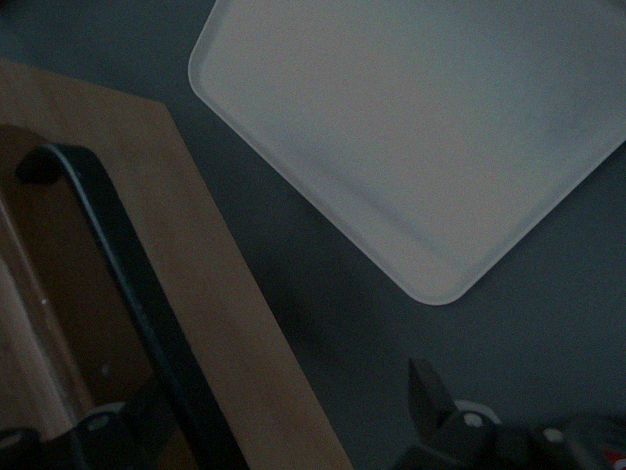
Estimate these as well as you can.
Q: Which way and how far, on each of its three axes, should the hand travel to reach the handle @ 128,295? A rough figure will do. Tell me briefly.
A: Approximately 0.05 m to the left, 0.04 m up and 0.03 m back.
